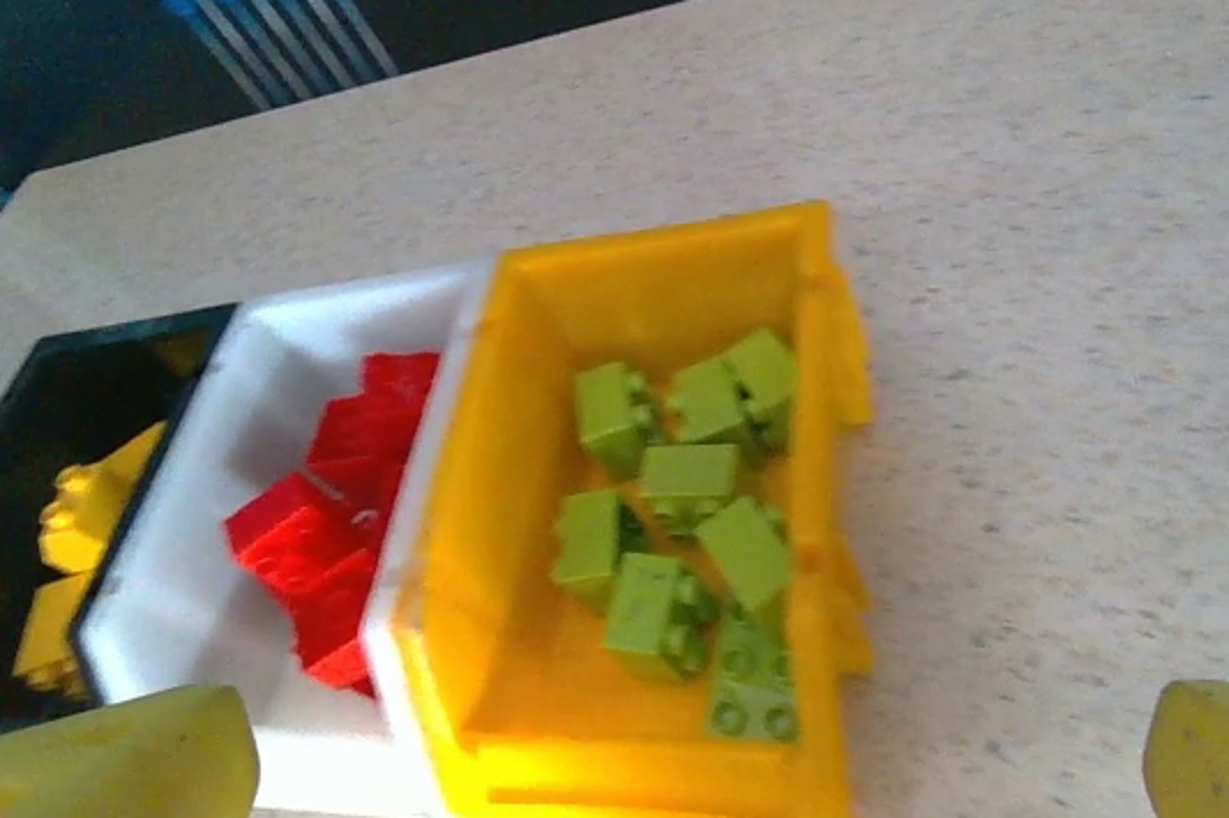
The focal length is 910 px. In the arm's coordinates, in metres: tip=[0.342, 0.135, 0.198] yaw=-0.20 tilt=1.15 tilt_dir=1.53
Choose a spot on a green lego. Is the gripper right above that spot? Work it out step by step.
Green lego: at (662, 609)
Where the gripper would land: below the image
Offset right in the image ≈ -0.062 m
Offset up in the image ≈ 0.088 m
Image right, in the arm's axes = (cos(yaw), sin(yaw)) = (cos(-0.20), sin(-0.20)) = (0.980, -0.199)
Image up, in the arm's axes = (-sin(yaw), cos(yaw)) = (0.199, 0.980)
Move = offset right × image right + offset up × image up = -0.062 × (0.980, -0.199) + 0.088 × (0.199, 0.980) = (-0.043, 0.099) m
Target = tip + move = (0.342, 0.135) + (-0.043, 0.099) = (0.299, 0.234) m
Distance to move = √((-0.043)² + 0.099²) = 0.108 m
Lined up (within 0.02 m)? 0.108 ≥ 0.02, so no
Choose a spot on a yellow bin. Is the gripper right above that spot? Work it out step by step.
Yellow bin: at (554, 314)
Where the gripper would land: below the image
Offset right in the image ≈ -0.095 m
Offset up in the image ≈ 0.196 m
Image right, in the arm's axes = (cos(yaw), sin(yaw)) = (cos(-0.20), sin(-0.20)) = (0.980, -0.199)
Image up, in the arm's axes = (-sin(yaw), cos(yaw)) = (0.199, 0.980)
Move = offset right × image right + offset up × image up = -0.095 × (0.980, -0.199) + 0.196 × (0.199, 0.980) = (-0.054, 0.211) m
Target = tip + move = (0.342, 0.135) + (-0.054, 0.211) = (0.288, 0.346) m
Distance to move = √((-0.054)² + 0.211²) = 0.218 m
Lined up (within 0.02 m)? 0.218 ≥ 0.02, so no
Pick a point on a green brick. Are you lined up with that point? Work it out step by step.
Green brick: at (688, 482)
Where the gripper would land: below the image
Offset right in the image ≈ -0.053 m
Offset up in the image ≈ 0.129 m
Image right, in the arm's axes = (cos(yaw), sin(yaw)) = (cos(-0.20), sin(-0.20)) = (0.980, -0.199)
Image up, in the arm's axes = (-sin(yaw), cos(yaw)) = (0.199, 0.980)
Move = offset right × image right + offset up × image up = -0.053 × (0.980, -0.199) + 0.129 × (0.199, 0.980) = (-0.026, 0.137) m
Target = tip + move = (0.342, 0.135) + (-0.026, 0.137) = (0.316, 0.272) m
Distance to move = √((-0.026)² + 0.137²) = 0.139 m
Lined up (within 0.02 m)? 0.139 ≥ 0.02, so no
